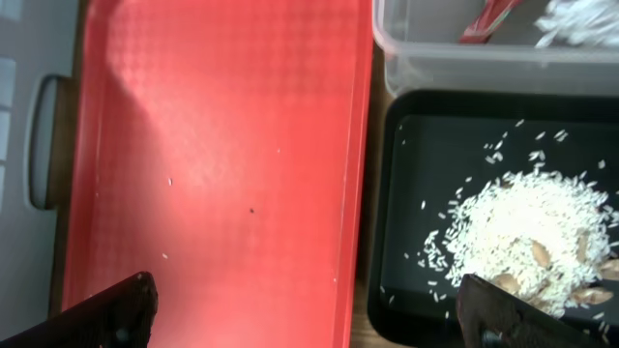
By how much should the gripper move forward to bring its tips level with the black tray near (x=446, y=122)? Answer in cm. A rough figure will do. Tell me briefly.
18 centimeters along the approach axis.
The black tray — how much sideways and how much up or down to line up? Answer in cm. A rough figure will do. Tell me briefly.
It needs 11 centimeters right and 0 centimeters up.
